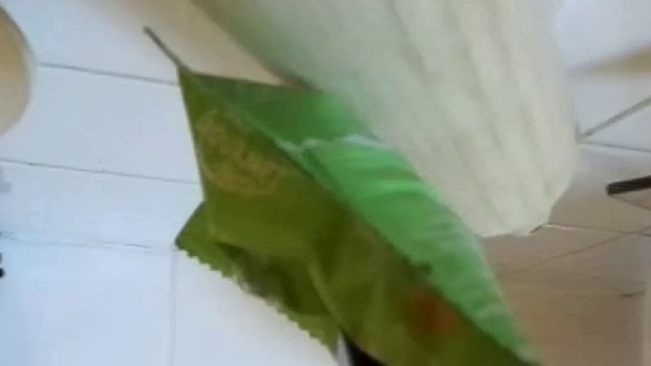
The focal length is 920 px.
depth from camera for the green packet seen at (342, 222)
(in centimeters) 13.8 centimeters
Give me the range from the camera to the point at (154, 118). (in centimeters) 35.1 centimeters
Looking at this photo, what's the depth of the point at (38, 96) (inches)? 13.1 inches
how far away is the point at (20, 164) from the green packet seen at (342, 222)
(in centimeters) 30.7 centimeters
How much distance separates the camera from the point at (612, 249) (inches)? 21.0 inches
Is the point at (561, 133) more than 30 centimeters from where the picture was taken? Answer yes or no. no
